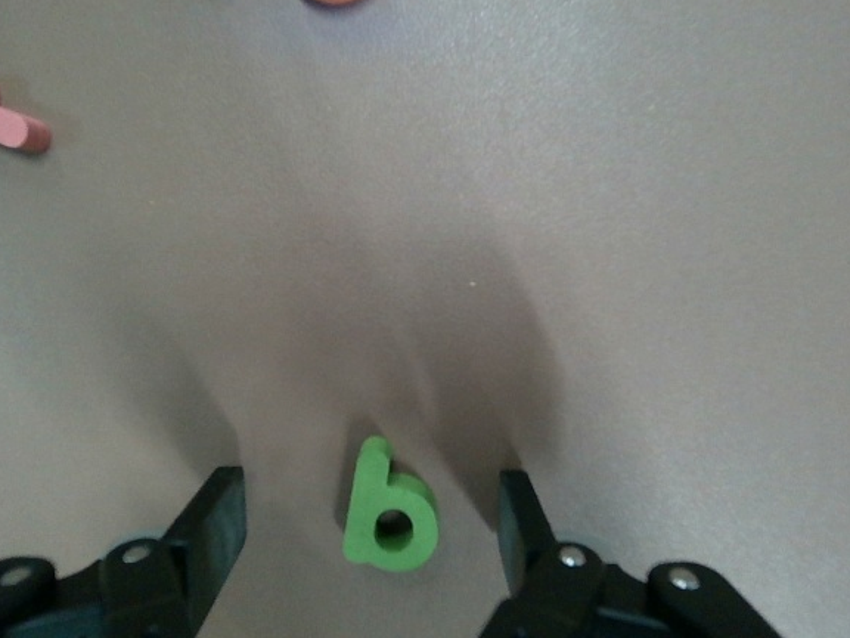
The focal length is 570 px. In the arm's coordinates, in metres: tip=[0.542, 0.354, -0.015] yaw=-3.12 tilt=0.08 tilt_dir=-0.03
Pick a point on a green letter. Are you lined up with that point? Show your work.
Green letter: at (387, 507)
Going straight down, the gripper lands at: (376, 493)
Gap right in the picture: about 0.005 m
Gap up in the picture: about 0.005 m, after correcting for the viewing angle (in raw pixels, the point is below the landing spot)
Picture right, in the arm's axes = (cos(yaw), sin(yaw)) = (cos(-3.12), sin(-3.12)) = (-1.000, -0.022)
Picture up, in the arm's axes = (-sin(yaw), cos(yaw)) = (0.022, -1.000)
Move = gap right * picture right + gap up * picture up = 0.005 * (-1.000, -0.022) + 0.005 * (0.022, -1.000) = (-0.005, -0.005) m
Target = tip + move = (0.542, 0.354) + (-0.005, -0.005) = (0.537, 0.349) m
Distance to move = sqrt((-0.005)^2 + (-0.005)^2) = 0.007 m
Lined up (within 0.02 m)? 0.007 < 0.02, so yes
